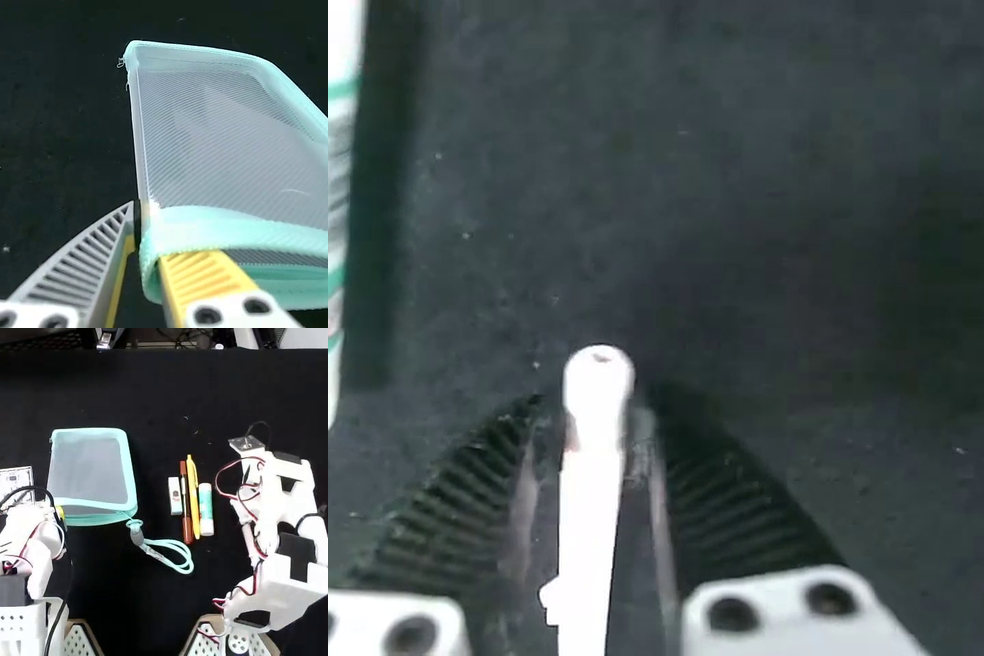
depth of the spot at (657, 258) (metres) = 0.107
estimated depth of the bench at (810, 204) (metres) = 0.100
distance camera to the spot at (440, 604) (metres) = 0.075
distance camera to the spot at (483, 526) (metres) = 0.091
